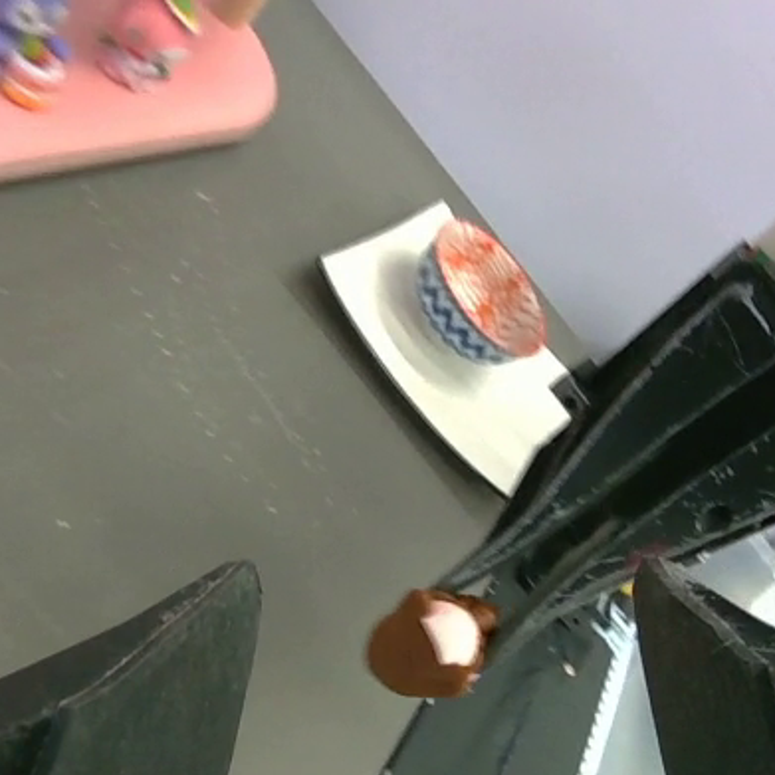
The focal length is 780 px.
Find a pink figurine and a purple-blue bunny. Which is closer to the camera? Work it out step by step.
Pink figurine: at (147, 38), depth ≈ 42.1 cm
Purple-blue bunny: at (2, 30), depth ≈ 36.2 cm
Compare the depths: 36.2 < 42.1
Closer: purple-blue bunny
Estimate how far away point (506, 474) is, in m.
0.560
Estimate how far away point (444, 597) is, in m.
0.209
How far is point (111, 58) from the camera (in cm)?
43.3
